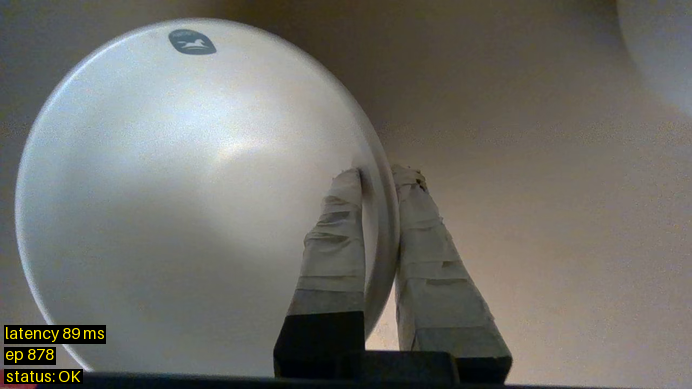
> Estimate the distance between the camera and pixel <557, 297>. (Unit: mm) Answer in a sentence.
Pixel <557, 297> has a depth from the camera of 172 mm.
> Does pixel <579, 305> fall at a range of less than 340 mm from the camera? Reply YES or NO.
YES
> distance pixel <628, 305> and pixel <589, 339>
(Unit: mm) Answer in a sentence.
The segment joining pixel <628, 305> and pixel <589, 339> has a length of 25 mm.
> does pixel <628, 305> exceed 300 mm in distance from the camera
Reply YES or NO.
NO
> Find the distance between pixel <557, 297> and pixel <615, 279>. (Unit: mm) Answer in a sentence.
Between pixel <557, 297> and pixel <615, 279>, the distance is 30 mm.
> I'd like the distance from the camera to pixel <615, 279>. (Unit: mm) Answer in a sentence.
The photo places pixel <615, 279> at a depth of 171 mm.
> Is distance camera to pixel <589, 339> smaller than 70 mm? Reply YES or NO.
NO
